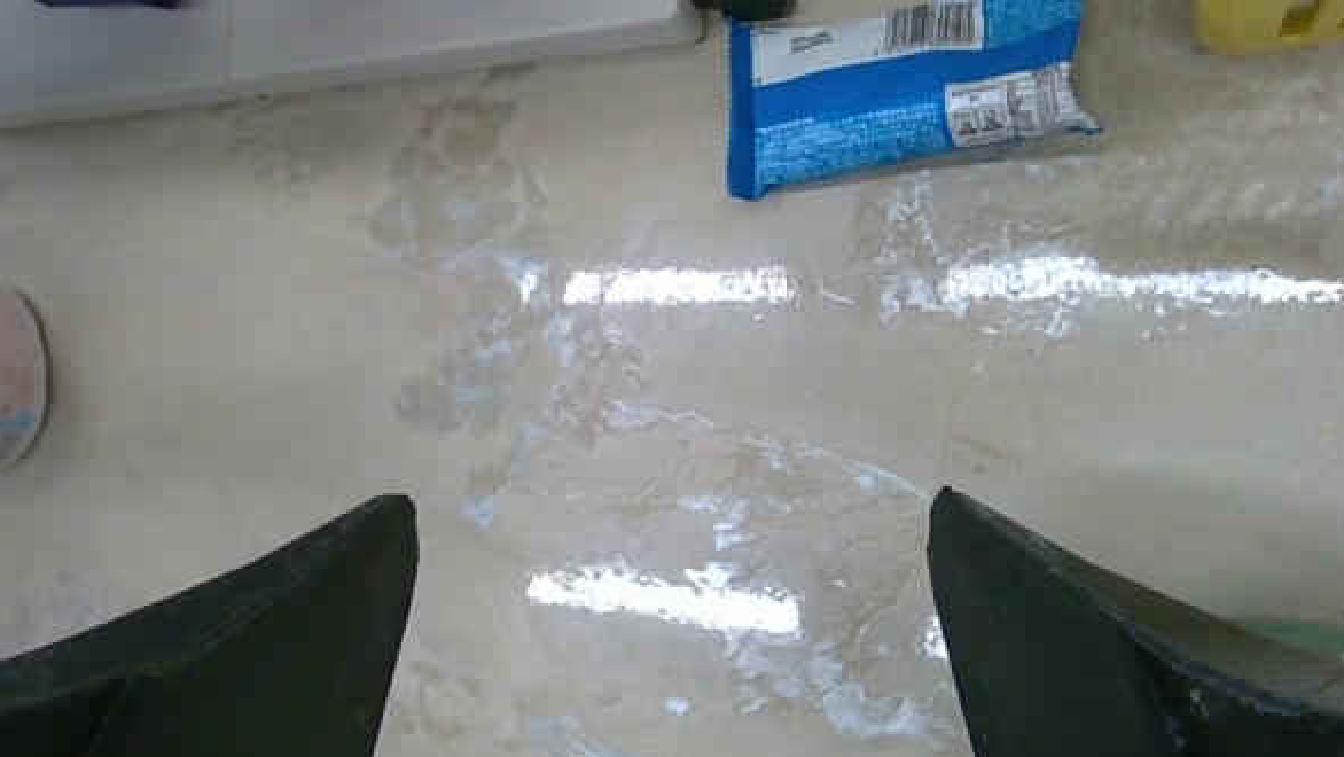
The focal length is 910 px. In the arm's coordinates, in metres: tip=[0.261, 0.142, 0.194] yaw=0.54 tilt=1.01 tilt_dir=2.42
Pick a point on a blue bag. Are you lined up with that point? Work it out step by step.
Blue bag: pixel (966, 69)
Spot straight below the gripper: (899, 479)
Error right in the image ≈ 0.030 m
Error up in the image ≈ 0.126 m
Image right, in the arm's axes = (cos(yaw), sin(yaw)) = (cos(0.54), sin(0.54)) = (0.858, 0.514)
Image up, in the arm's axes = (-sin(yaw), cos(yaw)) = (-0.514, 0.858)
Move = error right · image right + error up · image up = 0.030 · (0.858, 0.514) + 0.126 · (-0.514, 0.858) = (-0.039, 0.124) m
Target = tip + move = (0.261, 0.142) + (-0.039, 0.124) = (0.222, 0.266) m
Length of the move = √((-0.039)² + 0.124²) = 0.130 m
Lined up (within 0.02 m)? 0.130 ≥ 0.02, so no
